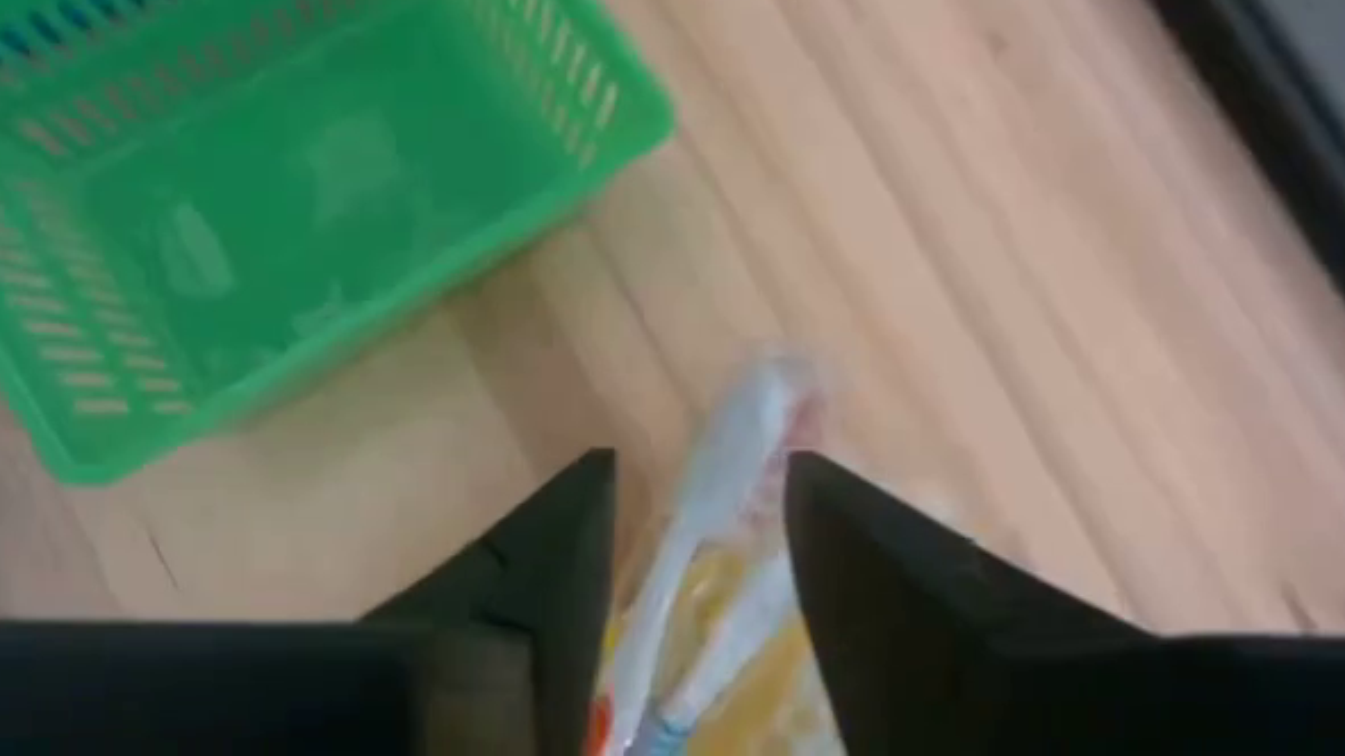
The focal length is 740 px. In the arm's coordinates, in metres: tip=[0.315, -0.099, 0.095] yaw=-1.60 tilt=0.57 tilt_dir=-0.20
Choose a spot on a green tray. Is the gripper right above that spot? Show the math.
Green tray: pixel (265, 126)
Spot straight below the gripper: (642, 488)
Gap right in the image ≈ -0.113 m
Gap up in the image ≈ 0.105 m
Image right, in the arm's axes = (cos(yaw), sin(yaw)) = (cos(-1.60), sin(-1.60)) = (-0.029, -1.000)
Image up, in the arm's axes = (-sin(yaw), cos(yaw)) = (1.000, -0.029)
Move = gap right × image right + gap up × image up = -0.113 × (-0.029, -1.000) + 0.105 × (1.000, -0.029) = (0.108, 0.110) m
Goal = tip + move = (0.315, -0.099) + (0.108, 0.110) = (0.423, 0.011) m
Distance to move = √(0.108² + 0.110²) = 0.154 m
Lined up (within 0.02 m)? 0.154 ≥ 0.02, so no
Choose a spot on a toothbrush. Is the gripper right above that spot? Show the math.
Toothbrush: pixel (724, 502)
Spot straight below the gripper: (642, 488)
Gap right in the image ≈ 0.023 m
Gap up in the image ≈ -0.004 m
Image right, in the arm's axes = (cos(yaw), sin(yaw)) = (cos(-1.60), sin(-1.60)) = (-0.029, -1.000)
Image up, in the arm's axes = (-sin(yaw), cos(yaw)) = (1.000, -0.029)
Move = gap right × image right + gap up × image up = 0.023 × (-0.029, -1.000) + (-0.004) × (1.000, -0.029) = (-0.005, -0.023) m
Goal = tip + move = (0.315, -0.099) + (-0.005, -0.023) = (0.310, -0.122) m
Distance to move = √((-0.005)² + (-0.023)²) = 0.024 m
Lined up (within 0.02 m)? 0.024 ≥ 0.02, so no
